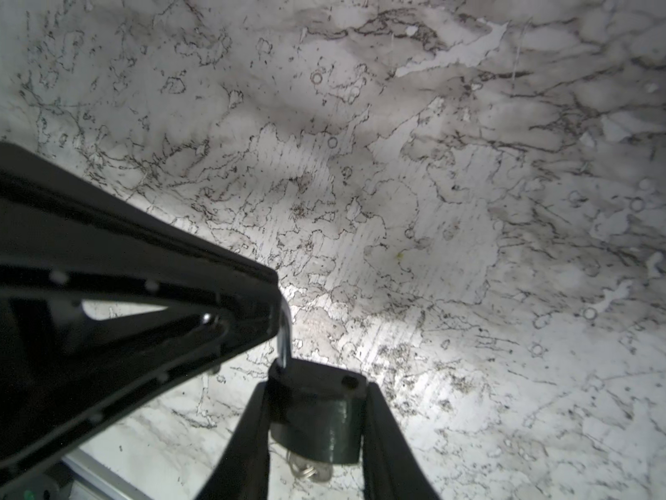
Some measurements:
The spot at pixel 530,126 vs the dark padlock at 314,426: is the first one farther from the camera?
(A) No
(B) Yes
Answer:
(B) Yes
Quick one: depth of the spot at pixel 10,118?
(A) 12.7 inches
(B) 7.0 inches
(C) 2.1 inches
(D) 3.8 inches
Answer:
(B) 7.0 inches
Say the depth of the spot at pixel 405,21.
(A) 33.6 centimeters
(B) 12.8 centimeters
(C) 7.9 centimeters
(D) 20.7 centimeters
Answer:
(B) 12.8 centimeters
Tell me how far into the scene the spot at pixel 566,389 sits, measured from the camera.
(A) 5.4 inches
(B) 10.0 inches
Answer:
(A) 5.4 inches
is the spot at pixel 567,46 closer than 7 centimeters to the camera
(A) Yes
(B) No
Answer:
(B) No
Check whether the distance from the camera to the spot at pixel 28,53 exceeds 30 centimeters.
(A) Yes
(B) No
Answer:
(B) No
